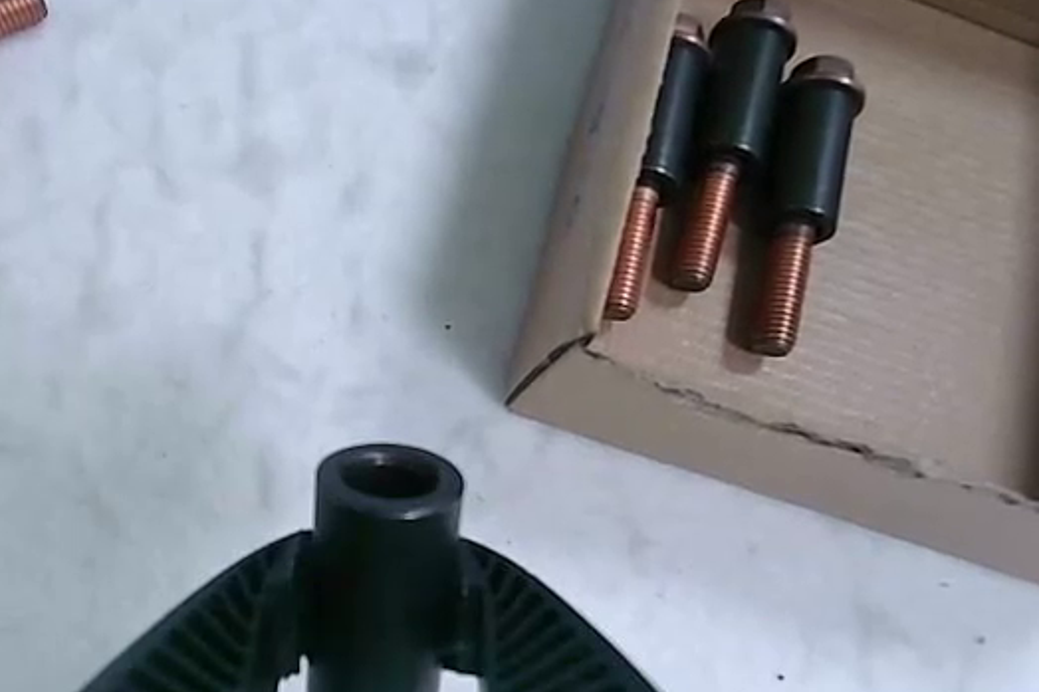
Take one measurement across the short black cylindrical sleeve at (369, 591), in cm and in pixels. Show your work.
Actual size ≈ 2.0 cm
Edge pixels: (305, 590), (454, 593)
Apparent size = √((454 - 305)² + (593 - 590)²) = 149 px
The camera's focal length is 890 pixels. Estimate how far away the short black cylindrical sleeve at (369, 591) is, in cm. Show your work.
Depth = focal length · actual size / apparent size = 890 · 2.0 / 149 = 11.9 cm
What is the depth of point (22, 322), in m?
0.190
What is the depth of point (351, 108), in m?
0.214
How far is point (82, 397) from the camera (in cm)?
18.8
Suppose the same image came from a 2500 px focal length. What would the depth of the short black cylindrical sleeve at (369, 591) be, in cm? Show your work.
Depth = focal length · actual size / apparent size = 2500 · 2.0 / 149 = 33.6 cm
